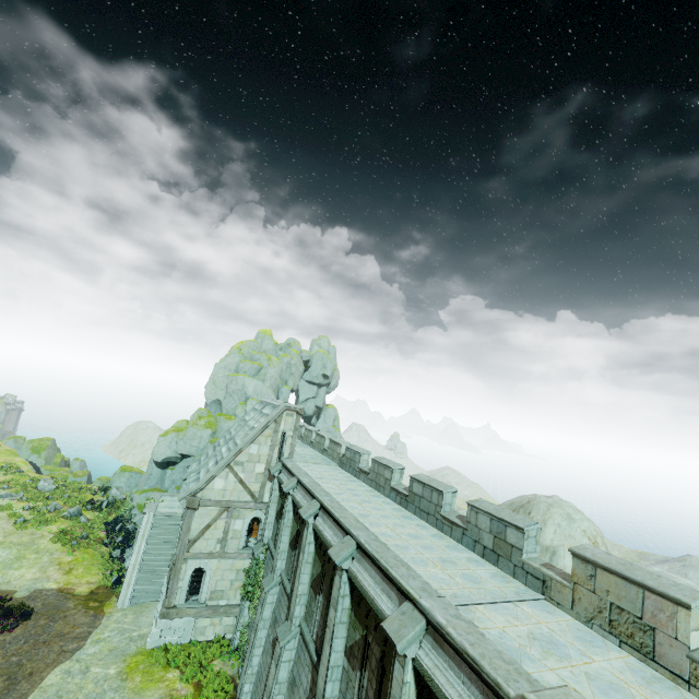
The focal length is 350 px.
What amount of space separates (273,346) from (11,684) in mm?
34857

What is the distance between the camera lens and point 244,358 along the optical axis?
39.5 meters

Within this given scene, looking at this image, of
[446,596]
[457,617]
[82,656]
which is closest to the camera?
[457,617]

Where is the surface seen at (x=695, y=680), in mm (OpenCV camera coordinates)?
(6085, 5835, 6152)

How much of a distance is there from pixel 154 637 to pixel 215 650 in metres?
3.19

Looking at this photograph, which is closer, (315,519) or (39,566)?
(315,519)

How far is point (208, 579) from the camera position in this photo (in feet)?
64.2

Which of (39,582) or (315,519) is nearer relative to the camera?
(315,519)

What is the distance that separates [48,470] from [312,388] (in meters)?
34.2

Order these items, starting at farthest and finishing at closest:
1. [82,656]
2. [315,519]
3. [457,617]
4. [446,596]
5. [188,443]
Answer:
[188,443], [82,656], [315,519], [446,596], [457,617]

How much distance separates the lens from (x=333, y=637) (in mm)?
10188

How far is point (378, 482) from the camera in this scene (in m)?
17.4

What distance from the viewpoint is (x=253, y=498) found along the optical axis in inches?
821

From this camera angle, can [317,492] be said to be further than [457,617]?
Yes

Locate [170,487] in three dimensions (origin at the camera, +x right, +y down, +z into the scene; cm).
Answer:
(-1726, 1335, 3378)

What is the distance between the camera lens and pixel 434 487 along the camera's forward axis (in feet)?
44.2

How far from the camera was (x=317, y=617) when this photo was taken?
489 inches

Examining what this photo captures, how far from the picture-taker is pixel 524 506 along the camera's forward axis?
41375 mm

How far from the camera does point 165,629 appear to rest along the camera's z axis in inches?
722

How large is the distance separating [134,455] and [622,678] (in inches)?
3520

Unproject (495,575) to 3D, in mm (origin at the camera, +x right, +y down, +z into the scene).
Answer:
(4045, 6257, 9695)

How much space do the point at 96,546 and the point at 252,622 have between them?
623 inches

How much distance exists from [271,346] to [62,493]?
25602 mm
